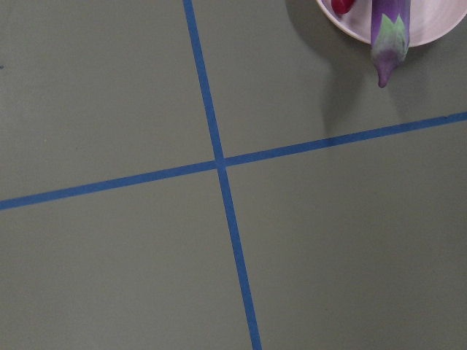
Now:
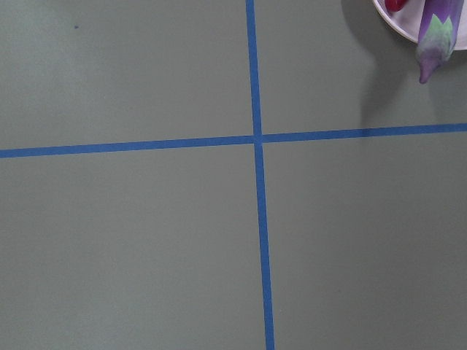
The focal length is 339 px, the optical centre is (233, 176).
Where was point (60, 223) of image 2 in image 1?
[53, 235]
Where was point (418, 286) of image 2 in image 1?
[439, 260]
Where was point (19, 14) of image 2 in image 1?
out of view
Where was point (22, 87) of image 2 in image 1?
out of view
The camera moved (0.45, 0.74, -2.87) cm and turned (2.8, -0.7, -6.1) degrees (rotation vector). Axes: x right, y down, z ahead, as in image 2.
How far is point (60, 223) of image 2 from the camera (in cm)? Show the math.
In image 1: (53, 235)
Lens distortion: small
With the camera's turn undone = (53, 235) rotated by (-2.8, 0.7, 6.1) degrees = (51, 232)
Shift in x = 51 - 60 = -9 px, too small to triangulate
Estimated depth ≈ 41.7 cm
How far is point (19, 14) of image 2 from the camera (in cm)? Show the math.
In image 1: out of view, so can't triangulate
Estimated depth ≈ 43.0 cm
